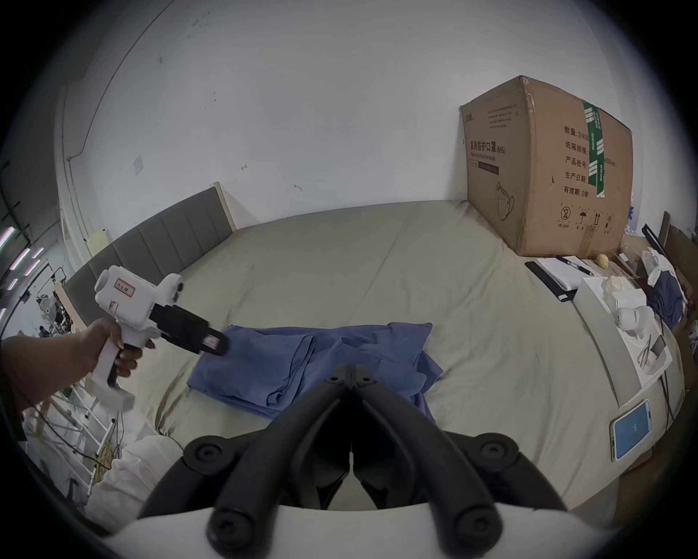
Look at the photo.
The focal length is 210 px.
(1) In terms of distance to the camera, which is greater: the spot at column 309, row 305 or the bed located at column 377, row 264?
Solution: bed located at column 377, row 264
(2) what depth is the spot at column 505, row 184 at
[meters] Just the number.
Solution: 0.482
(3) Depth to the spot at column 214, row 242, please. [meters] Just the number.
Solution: 1.141
